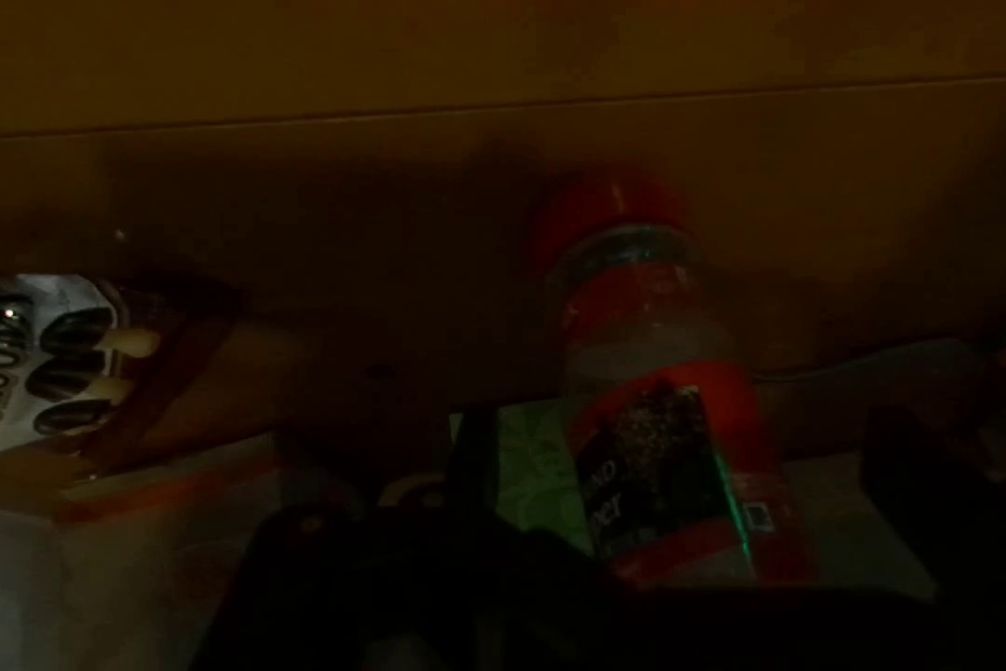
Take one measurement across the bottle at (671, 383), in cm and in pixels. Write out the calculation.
Physical span ~ 4.7 cm
Edge pixels: (564, 410), (741, 366)
Apparent span = sqrt((741 - 564)**2 + (410 - 366)**2) = 182 px
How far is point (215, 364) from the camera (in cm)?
25.5
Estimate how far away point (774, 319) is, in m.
0.300
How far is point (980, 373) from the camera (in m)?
0.381
